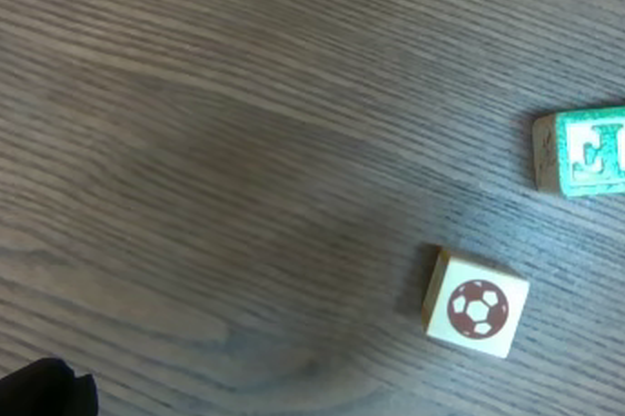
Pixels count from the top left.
Should the ball-marked cube @ x=475, y=302 be slid right or left to be centred horizontally, assuming the camera doesn't move? Answer: left
With the gripper fingers opening to 1.4 cm, is the ball-marked cube @ x=475, y=302 narrow enough to fit between them? True or false? Answer: false
